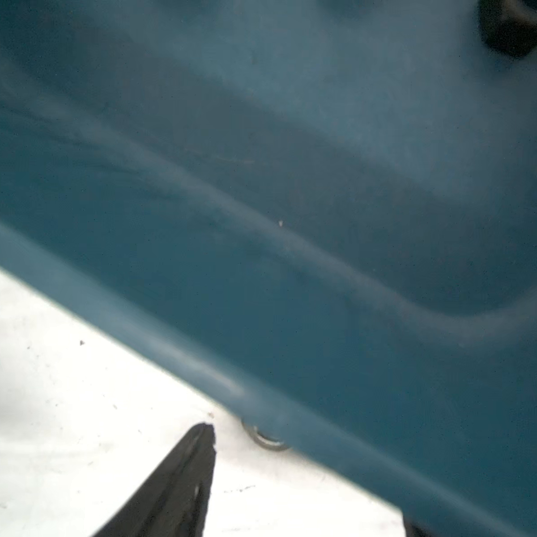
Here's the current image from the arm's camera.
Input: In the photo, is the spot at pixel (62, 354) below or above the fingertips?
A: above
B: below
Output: A: above
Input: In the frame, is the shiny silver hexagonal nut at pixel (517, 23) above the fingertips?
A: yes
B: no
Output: A: yes
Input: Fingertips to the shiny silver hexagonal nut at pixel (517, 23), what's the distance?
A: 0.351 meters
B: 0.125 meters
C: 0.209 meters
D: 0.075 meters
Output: B: 0.125 meters
